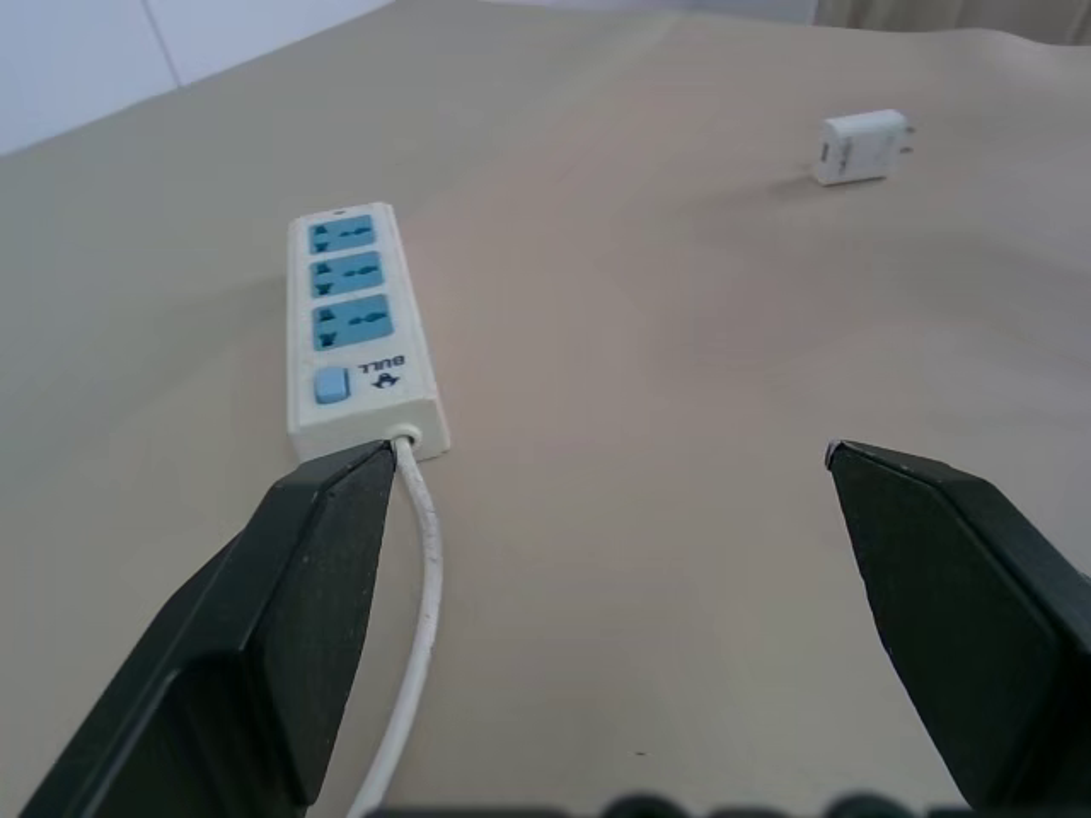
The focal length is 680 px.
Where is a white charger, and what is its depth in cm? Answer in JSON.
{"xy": [861, 147], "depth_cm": 41.0}
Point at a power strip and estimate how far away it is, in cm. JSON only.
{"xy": [355, 331], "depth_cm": 27.4}
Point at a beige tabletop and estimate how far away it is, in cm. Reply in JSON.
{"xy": [682, 391], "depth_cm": 29.3}
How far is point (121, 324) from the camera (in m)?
0.352
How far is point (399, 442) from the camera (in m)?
0.256
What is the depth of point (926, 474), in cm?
7.9
